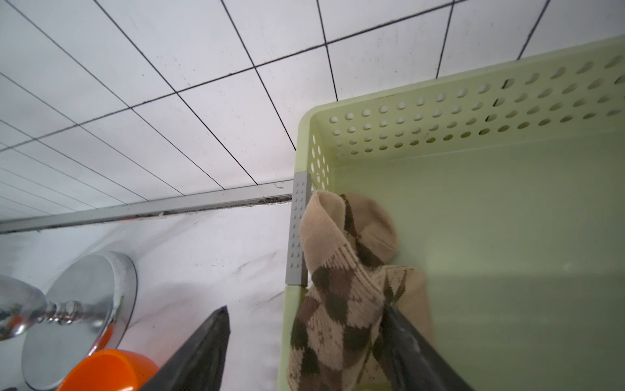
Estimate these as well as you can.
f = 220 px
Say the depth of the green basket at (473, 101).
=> 178 mm
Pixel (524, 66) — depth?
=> 156 mm
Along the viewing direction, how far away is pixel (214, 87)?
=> 193 mm
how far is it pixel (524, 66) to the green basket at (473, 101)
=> 33 mm
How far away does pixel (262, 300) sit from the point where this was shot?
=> 223 mm
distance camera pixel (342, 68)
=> 173 mm
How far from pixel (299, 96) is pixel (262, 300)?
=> 189 mm
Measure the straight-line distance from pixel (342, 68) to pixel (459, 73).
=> 90 mm
